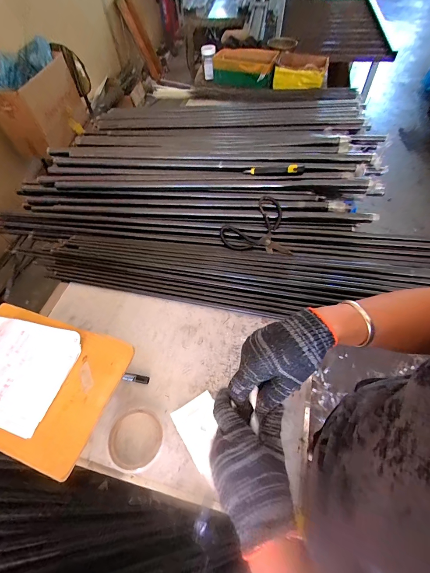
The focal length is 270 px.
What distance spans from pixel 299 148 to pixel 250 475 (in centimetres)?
77.4

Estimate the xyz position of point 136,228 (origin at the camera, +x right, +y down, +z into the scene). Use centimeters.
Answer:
(-21.7, -15.9, 75.6)

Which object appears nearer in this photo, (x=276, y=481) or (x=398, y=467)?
(x=398, y=467)

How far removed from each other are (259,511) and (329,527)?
4.07 inches

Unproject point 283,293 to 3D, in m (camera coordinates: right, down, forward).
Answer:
(0.150, 0.016, 0.606)

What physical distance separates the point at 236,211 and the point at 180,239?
6.40 inches

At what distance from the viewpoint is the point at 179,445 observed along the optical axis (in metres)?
0.466

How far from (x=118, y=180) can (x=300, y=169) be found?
0.507 m

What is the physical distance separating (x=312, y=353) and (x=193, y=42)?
2.816 metres

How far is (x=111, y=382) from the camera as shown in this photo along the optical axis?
430 mm

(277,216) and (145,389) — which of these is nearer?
(145,389)

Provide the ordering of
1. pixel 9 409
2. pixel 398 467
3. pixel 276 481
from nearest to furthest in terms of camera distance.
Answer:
pixel 398 467
pixel 276 481
pixel 9 409

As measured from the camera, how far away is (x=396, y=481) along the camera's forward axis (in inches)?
8.89

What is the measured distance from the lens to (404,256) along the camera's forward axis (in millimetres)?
653

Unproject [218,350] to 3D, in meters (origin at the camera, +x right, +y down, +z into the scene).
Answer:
(0.008, 0.130, 0.561)

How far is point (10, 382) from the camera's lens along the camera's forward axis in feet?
1.407

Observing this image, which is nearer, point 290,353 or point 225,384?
point 290,353

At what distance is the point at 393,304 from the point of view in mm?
330

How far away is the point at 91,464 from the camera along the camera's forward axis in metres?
0.462

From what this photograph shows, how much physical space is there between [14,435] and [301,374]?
400 millimetres

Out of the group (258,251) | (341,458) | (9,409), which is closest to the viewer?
(341,458)

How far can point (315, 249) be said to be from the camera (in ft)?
2.208

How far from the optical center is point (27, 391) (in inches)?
16.49
